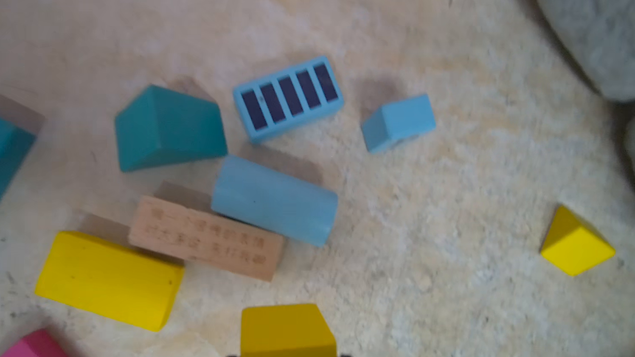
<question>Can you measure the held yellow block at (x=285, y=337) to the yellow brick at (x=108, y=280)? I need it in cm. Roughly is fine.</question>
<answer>Around 10 cm.</answer>
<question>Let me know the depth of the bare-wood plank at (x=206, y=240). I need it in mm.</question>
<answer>Around 146 mm.</answer>
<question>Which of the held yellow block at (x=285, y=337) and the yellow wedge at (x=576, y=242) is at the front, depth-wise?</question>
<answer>The held yellow block.</answer>
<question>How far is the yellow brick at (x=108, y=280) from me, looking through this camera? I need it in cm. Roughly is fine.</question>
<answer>Around 14 cm.</answer>
